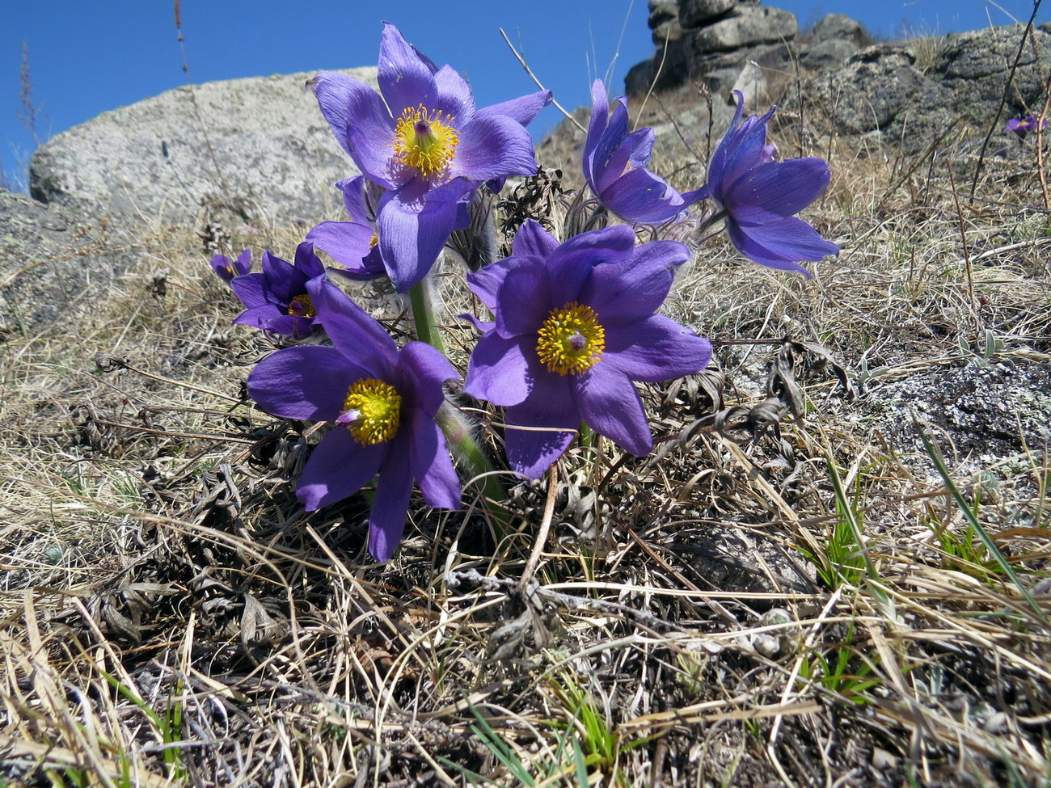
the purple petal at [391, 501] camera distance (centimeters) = 16
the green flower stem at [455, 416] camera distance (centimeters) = 17
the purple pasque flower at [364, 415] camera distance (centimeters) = 16
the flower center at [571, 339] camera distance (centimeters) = 16
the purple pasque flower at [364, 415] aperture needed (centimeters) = 6
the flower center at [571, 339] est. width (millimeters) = 15
